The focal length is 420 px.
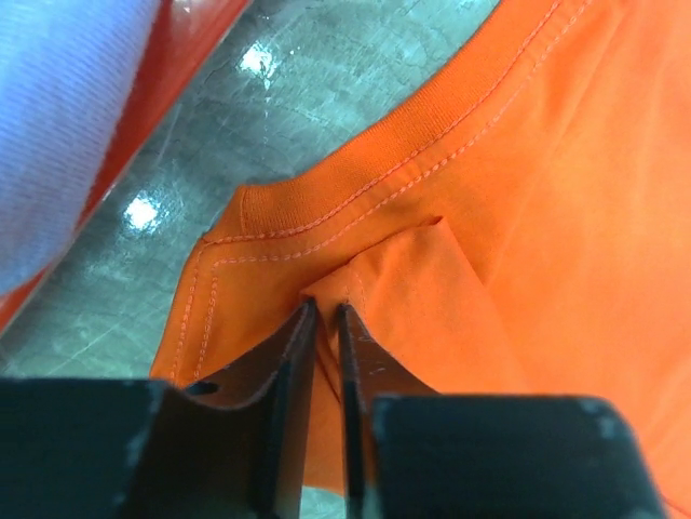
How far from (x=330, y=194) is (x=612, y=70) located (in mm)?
124

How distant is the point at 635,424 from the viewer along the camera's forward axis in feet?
0.81

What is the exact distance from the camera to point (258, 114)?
0.14 metres

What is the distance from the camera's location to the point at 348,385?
0.264ft

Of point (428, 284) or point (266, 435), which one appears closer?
point (266, 435)

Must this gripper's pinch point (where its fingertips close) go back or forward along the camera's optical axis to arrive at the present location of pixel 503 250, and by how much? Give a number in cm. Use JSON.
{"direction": "forward", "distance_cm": 2.5}

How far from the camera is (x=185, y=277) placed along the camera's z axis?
0.15m

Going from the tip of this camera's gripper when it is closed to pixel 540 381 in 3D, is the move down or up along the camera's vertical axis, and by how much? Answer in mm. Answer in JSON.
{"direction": "down", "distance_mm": 42}

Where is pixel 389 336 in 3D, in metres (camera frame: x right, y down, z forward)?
(0.018, 0.030, 0.168)

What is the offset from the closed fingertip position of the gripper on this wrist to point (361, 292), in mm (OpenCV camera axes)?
(12, -6, 8)

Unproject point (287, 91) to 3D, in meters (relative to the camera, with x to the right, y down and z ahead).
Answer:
(-0.018, -0.055, 0.137)

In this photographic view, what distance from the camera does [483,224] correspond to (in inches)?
6.52

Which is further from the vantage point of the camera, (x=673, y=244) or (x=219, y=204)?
(x=673, y=244)

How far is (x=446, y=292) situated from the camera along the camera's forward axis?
0.545ft

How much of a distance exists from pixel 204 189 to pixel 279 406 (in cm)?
8.7

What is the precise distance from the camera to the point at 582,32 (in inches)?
6.02

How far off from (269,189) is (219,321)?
50 mm

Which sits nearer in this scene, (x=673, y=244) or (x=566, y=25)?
(x=566, y=25)

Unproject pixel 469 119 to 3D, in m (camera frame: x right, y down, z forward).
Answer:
(0.045, -0.051, 0.150)

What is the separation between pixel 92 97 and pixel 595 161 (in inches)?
7.47

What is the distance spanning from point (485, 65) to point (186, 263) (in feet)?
0.41

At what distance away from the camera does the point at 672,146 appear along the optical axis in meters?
0.19

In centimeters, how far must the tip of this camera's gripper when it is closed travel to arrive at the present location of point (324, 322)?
0.8

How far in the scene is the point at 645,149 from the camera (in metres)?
0.18

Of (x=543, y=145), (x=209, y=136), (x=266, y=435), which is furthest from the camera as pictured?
(x=543, y=145)

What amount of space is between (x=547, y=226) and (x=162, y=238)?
6.07 inches

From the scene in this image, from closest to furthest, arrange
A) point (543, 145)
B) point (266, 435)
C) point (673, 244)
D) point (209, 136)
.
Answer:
1. point (266, 435)
2. point (209, 136)
3. point (543, 145)
4. point (673, 244)
